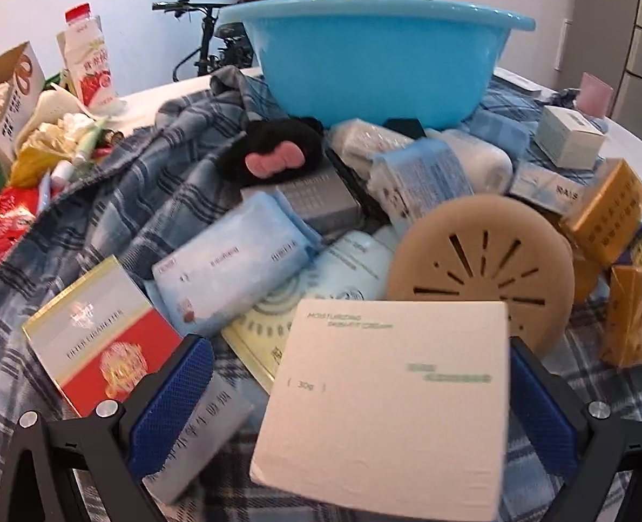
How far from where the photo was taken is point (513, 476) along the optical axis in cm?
9.7

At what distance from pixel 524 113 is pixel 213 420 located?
1.299 ft

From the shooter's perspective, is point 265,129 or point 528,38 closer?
point 265,129

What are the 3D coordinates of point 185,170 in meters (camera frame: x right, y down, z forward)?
(-0.103, -0.066, 0.229)

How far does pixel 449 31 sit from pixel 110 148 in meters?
0.345

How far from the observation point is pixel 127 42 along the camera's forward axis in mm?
997

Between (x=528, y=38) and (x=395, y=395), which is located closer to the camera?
(x=395, y=395)

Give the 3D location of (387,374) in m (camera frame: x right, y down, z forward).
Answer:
(0.016, 0.028, 0.077)

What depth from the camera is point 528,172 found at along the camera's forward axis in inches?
6.37

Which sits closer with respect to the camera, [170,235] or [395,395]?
[395,395]

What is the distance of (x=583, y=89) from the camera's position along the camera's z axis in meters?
0.316

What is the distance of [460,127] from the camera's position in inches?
10.22

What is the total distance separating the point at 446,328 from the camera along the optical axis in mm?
80

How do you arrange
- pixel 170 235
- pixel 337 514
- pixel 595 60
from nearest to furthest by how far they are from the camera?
pixel 337 514, pixel 170 235, pixel 595 60

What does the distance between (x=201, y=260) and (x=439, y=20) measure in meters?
0.200

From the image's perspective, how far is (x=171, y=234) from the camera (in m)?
0.172

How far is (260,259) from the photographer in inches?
5.92

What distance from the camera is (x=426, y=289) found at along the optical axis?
12.8 cm

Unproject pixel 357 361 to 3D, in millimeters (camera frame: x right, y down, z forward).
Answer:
(9, 26, 82)

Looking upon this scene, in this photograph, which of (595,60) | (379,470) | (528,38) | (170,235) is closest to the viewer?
(379,470)

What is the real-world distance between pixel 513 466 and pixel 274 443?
0.101 meters

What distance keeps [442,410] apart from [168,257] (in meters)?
0.139
